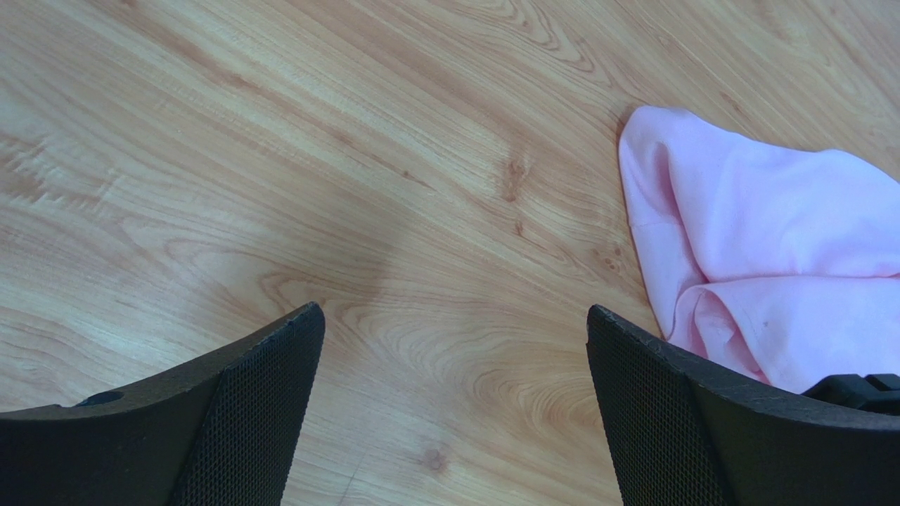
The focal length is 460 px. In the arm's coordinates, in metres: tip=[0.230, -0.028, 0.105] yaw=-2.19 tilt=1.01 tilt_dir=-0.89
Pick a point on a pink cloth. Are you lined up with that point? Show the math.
Pink cloth: at (763, 220)
Where the gripper would land if lowered straight down: (379, 306)
Error right in the picture ≈ 0.286 m
Error up in the picture ≈ 0.065 m
Picture right, in the arm's axes = (cos(yaw), sin(yaw)) = (cos(-2.19), sin(-2.19)) = (-0.580, -0.814)
Picture up, in the arm's axes = (-sin(yaw), cos(yaw)) = (0.814, -0.580)
Move = error right * picture right + error up * picture up = 0.286 * (-0.580, -0.814) + 0.065 * (0.814, -0.580) = (-0.113, -0.271) m
Target = tip + move = (0.230, -0.028) + (-0.113, -0.271) = (0.117, -0.299) m
Distance to move = sqrt((-0.113)^2 + (-0.271)^2) = 0.294 m
Lined up (within 0.02 m)? 0.294 >= 0.02, so no
